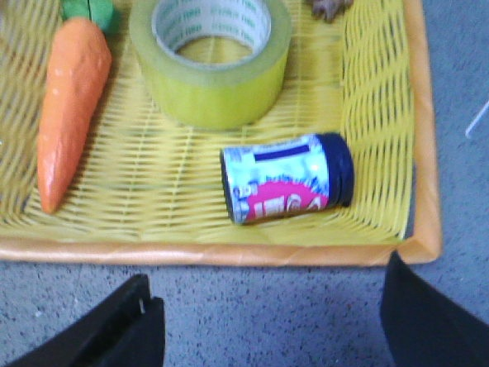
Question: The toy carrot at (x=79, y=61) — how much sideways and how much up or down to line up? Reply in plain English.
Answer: 13 cm to the left and 5 cm up, roughly.

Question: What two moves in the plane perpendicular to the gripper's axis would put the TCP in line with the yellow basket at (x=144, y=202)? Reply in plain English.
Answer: To center the yellow basket at (x=144, y=202) on the tool axis, the gripper moves 8 cm to the left and 4 cm down.

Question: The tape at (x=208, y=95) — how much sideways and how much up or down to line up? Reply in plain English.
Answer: Go 4 cm to the left and 3 cm up.

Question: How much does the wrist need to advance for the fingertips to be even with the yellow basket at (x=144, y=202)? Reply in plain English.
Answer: 16 cm along the approach axis.

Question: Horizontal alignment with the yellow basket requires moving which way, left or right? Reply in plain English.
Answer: Left, as far as I can tell.

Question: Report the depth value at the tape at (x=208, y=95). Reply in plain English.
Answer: Depth: 27 cm.

